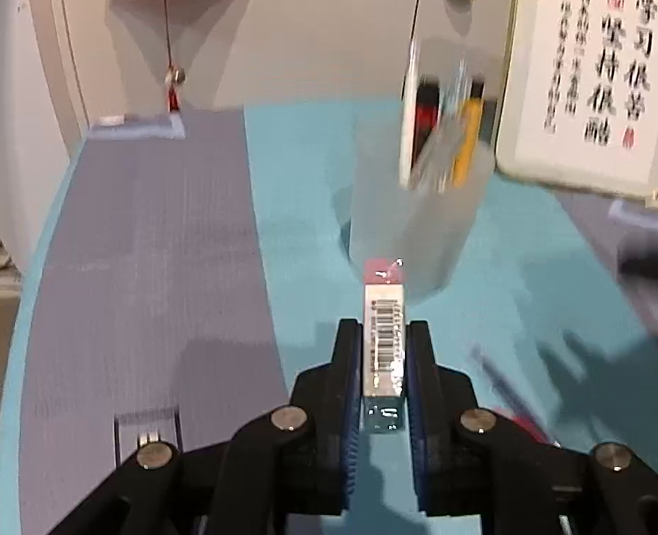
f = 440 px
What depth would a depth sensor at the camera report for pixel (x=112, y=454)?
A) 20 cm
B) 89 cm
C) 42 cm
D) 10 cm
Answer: A) 20 cm
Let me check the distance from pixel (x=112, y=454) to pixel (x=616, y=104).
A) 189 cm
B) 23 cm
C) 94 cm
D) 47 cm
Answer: D) 47 cm
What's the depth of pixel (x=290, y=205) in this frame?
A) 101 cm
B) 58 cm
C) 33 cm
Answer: C) 33 cm
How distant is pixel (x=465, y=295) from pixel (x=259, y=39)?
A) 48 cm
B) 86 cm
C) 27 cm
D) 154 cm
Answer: A) 48 cm
